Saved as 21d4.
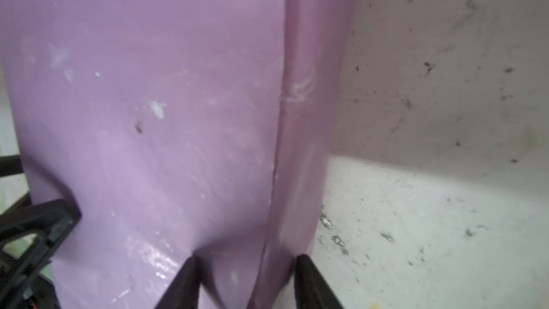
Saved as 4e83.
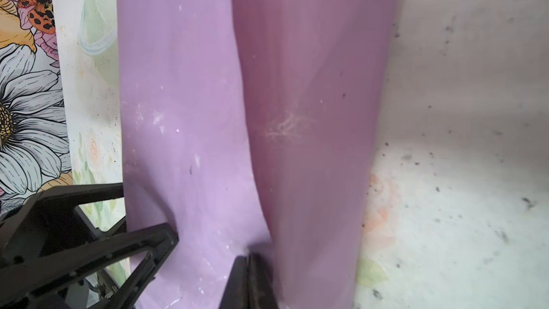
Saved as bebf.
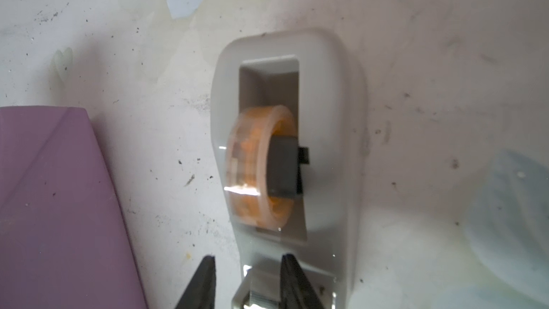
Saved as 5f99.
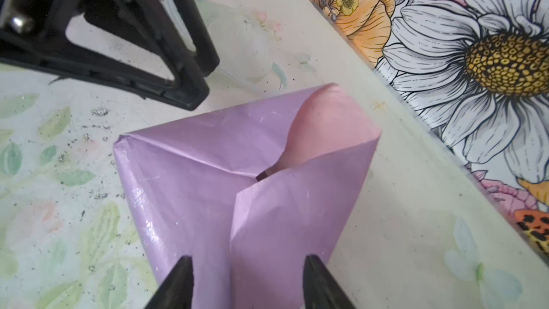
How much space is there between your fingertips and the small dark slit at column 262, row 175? 47 millimetres
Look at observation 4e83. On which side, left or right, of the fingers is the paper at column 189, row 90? Left
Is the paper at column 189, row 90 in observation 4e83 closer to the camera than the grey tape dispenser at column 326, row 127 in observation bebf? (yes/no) No
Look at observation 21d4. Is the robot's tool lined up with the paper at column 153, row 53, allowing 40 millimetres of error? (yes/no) No
